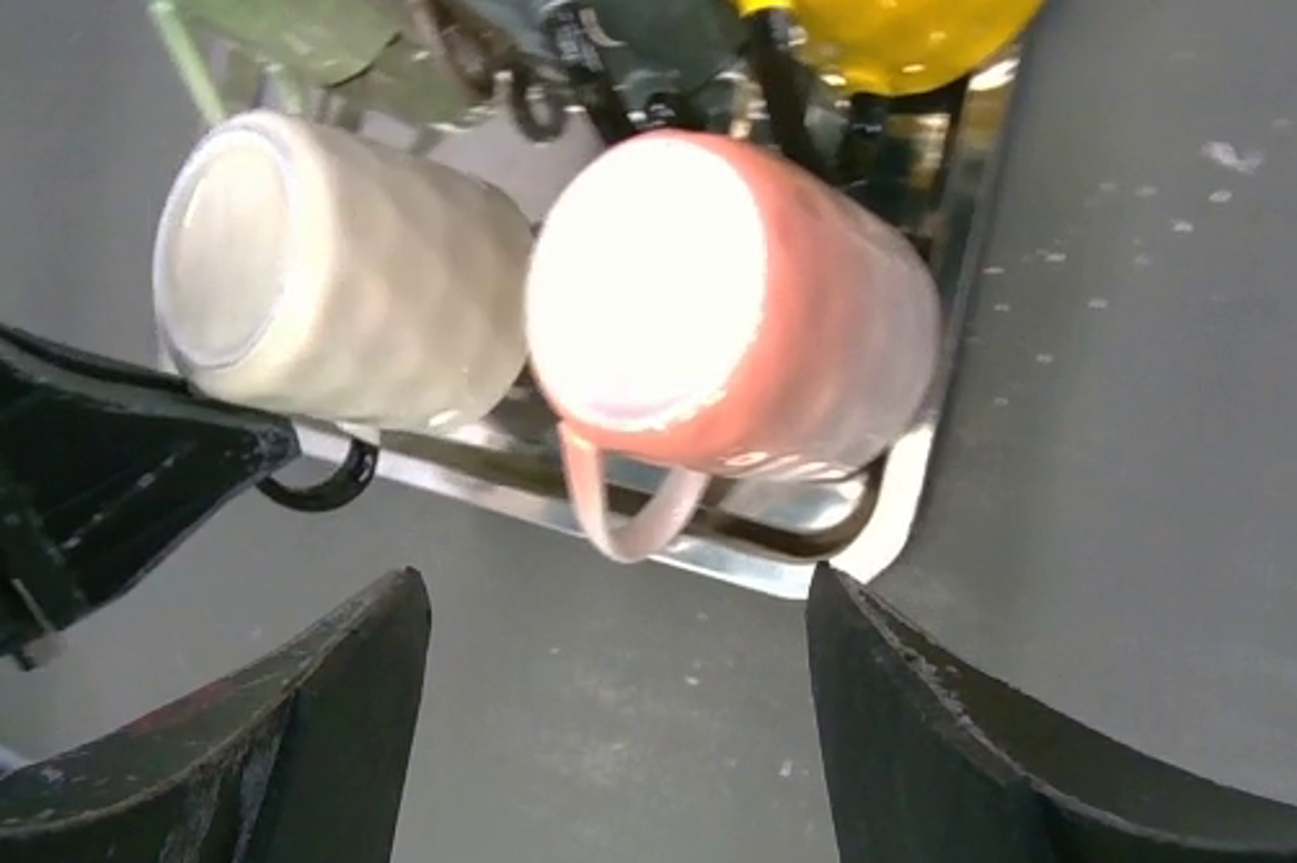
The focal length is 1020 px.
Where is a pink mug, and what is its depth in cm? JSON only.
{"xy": [732, 321], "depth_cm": 23.0}
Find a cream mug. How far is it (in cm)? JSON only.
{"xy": [342, 275], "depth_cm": 26.7}
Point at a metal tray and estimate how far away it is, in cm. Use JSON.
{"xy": [755, 536], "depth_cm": 32.9}
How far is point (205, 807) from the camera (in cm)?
7.2
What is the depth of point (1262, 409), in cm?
26.5
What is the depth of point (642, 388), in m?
0.24
